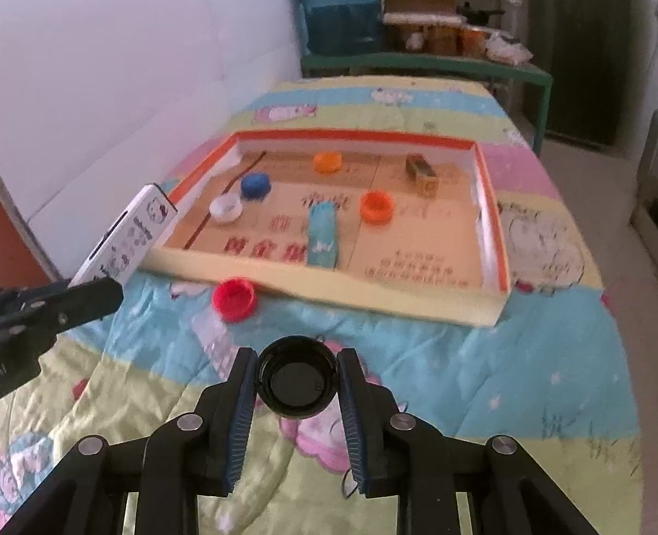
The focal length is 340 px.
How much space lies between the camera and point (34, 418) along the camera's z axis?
162mm

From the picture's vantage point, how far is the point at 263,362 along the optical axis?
113mm

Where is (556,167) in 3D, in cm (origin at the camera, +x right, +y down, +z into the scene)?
(118.5, -50.9, 138.5)

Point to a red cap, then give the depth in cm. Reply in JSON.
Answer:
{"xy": [233, 298], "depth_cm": 23.2}

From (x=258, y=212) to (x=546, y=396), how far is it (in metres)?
0.279

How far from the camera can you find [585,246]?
251 millimetres

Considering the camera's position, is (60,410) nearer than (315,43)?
Yes

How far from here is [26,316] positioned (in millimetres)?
88

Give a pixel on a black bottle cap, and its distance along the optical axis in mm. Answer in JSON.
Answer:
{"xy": [296, 383], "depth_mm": 113}

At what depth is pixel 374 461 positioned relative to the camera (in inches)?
2.55

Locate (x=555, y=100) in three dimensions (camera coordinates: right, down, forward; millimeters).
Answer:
(1349, -961, 1454)

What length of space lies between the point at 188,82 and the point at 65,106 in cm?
23.8

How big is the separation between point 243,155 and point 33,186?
0.866 ft

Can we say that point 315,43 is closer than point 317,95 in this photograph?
No

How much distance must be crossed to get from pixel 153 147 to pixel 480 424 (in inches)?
18.39

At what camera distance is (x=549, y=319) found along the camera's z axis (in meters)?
0.203

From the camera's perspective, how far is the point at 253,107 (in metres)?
0.593

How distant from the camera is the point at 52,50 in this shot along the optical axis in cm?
19.9

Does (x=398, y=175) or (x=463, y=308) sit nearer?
(x=463, y=308)
